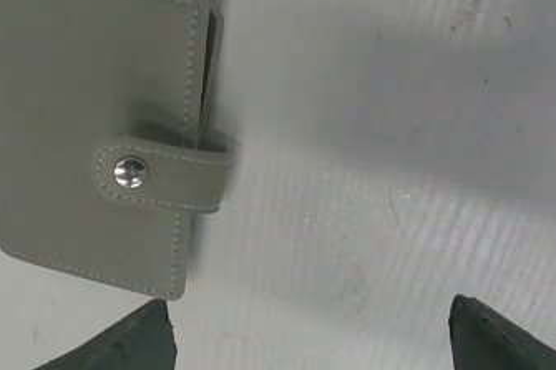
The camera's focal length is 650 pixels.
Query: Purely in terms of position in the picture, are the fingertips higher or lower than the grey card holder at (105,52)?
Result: Lower.
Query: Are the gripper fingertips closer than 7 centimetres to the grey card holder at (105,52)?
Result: No.
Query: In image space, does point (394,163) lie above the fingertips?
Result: Yes.
